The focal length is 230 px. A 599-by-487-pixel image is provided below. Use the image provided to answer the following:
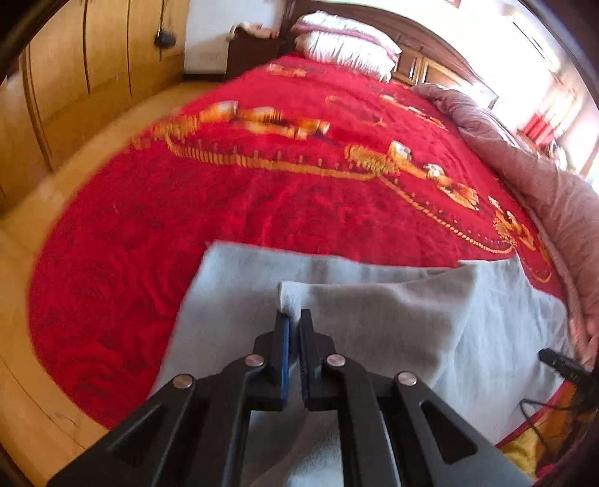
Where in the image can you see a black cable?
[553,407]

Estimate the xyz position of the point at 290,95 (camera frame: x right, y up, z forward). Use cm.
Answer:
(0.2, 34.8, 41.0)

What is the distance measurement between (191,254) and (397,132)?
47.2 centimetres

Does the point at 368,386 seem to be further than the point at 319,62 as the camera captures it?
No

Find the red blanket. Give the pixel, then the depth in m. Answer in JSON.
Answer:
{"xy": [262, 202], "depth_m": 0.192}

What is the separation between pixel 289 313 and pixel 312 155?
20.6 centimetres

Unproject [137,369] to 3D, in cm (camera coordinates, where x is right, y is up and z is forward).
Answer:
(-9.2, -6.9, 10.3)

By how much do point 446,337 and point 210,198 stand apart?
0.672 feet

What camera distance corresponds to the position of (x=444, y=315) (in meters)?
0.11

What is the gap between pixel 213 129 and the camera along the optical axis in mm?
265

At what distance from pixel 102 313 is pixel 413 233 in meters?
0.28

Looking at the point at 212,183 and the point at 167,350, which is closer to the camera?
the point at 167,350

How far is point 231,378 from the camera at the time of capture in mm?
65

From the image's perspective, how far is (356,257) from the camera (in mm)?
176

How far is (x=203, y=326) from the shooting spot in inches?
4.86

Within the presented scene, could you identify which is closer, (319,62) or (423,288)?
(423,288)

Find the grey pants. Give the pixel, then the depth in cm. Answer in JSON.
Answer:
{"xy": [374, 311], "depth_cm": 11.9}

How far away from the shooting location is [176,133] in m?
0.26

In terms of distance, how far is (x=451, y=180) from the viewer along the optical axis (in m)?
0.33

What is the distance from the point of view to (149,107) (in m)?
1.25
